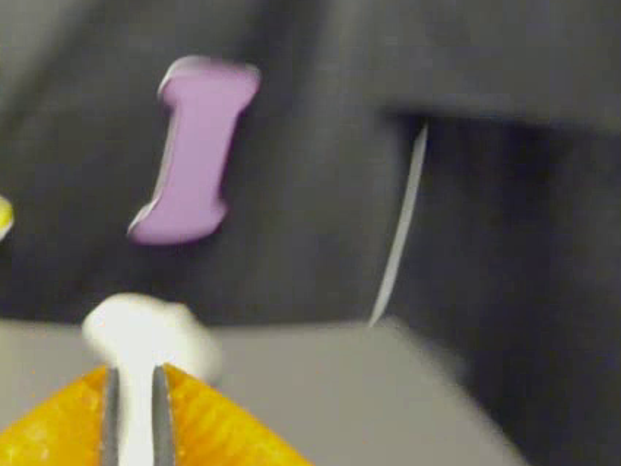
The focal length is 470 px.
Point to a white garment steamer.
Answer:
(143,336)

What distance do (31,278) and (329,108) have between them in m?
0.534

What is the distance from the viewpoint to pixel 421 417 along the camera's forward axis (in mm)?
347

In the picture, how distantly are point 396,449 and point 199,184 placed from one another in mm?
518

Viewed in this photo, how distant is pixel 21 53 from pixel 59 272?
1.211 ft

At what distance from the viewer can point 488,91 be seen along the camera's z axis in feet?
1.561

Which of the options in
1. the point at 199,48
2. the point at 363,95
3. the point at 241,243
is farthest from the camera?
the point at 241,243

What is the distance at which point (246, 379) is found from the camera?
374mm

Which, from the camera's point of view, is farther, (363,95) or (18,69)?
(363,95)

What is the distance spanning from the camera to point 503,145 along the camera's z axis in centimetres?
53.2

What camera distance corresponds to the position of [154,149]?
62.2cm

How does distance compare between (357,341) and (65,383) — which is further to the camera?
(357,341)

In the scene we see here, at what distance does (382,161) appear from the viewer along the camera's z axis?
2.314 ft

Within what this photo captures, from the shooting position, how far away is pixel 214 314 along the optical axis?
800 millimetres

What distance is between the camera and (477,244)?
59.6 cm

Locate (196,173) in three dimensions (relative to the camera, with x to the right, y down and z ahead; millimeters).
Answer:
(-166, -101, 673)

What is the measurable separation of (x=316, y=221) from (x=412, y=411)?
0.456 meters

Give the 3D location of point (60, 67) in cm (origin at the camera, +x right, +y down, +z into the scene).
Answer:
(-31.3, -24.7, 51.1)
